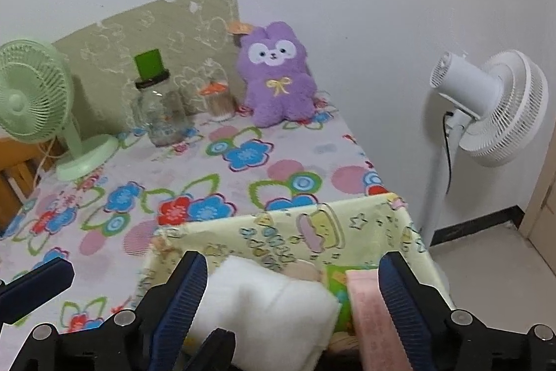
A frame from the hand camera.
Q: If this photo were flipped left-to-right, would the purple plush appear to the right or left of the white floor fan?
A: right
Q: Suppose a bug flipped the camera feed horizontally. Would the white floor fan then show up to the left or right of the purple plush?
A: left
